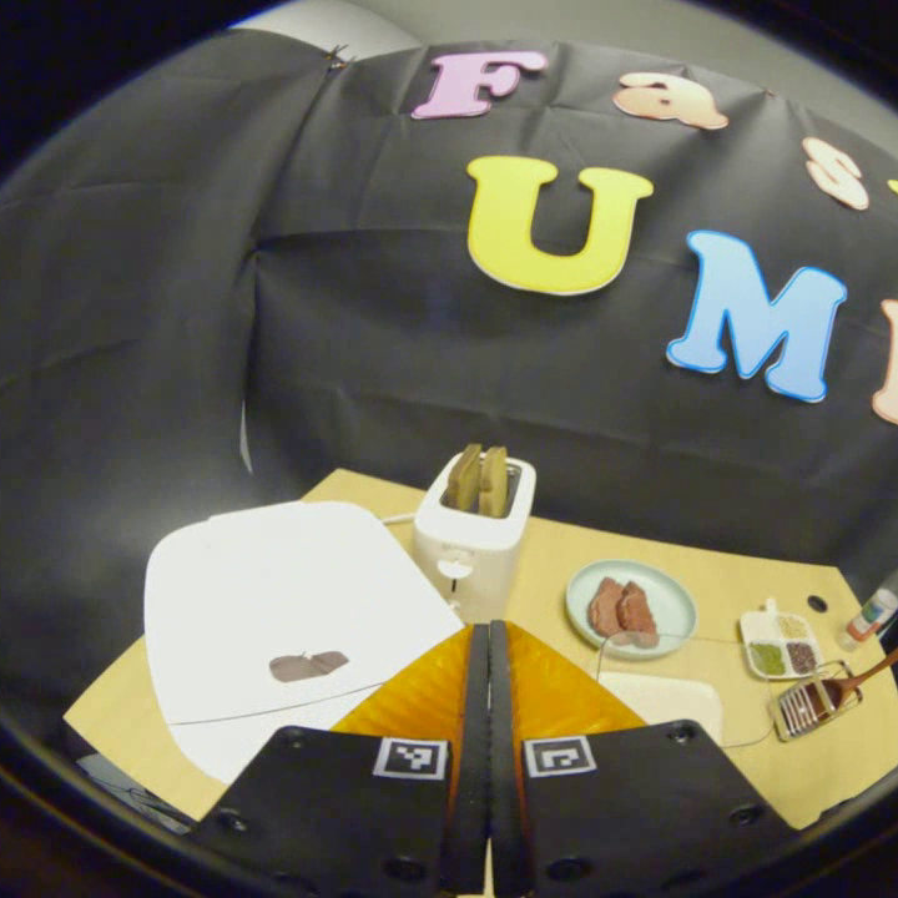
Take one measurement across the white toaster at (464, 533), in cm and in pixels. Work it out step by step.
Real span ≈ 14.0 cm
Opposite edges: (414, 520), (518, 547)
Apparent span = √((518 - 414)² + (547 - 520)²) = 107 px
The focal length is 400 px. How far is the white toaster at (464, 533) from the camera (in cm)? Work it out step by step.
Distance = focal length × real span / apparent span = 400 × 14.0 / 107 = 52.3 cm
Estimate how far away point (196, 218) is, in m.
0.541
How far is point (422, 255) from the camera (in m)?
0.701
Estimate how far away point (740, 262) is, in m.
0.545
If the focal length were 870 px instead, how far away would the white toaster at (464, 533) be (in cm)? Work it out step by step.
Distance = focal length × real span / apparent span = 870 × 14.0 / 107 = 113.8 cm
